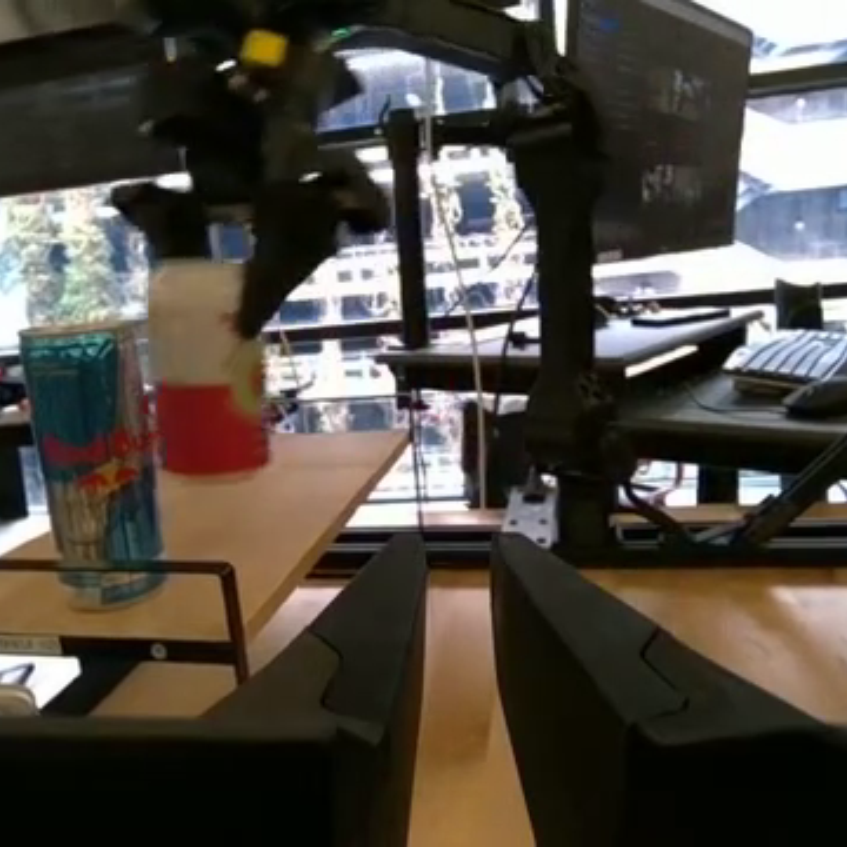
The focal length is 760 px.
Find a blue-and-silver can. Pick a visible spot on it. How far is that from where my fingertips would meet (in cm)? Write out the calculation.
Where the fingertips would meet: pixel (451, 564), depth ≈ 11.0 cm
Blue-and-silver can: pixel (83, 361), depth ≈ 34.0 cm
Forward = object depth - fingertip depth = 34.0 - 11.0 = 23.0 cm
Right of the fingertips ≈ -14.3 cm
Down from the fingertips ≈ -5.0 cm
Straight-line distance = √(forward² + right² + down²) = √(23.0² + (-14.3)² + (-5.0)²) = 27.5 cm
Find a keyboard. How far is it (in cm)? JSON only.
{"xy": [775, 365], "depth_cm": 108.6}
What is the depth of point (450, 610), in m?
0.656
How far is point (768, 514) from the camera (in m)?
0.673
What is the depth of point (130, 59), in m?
3.205
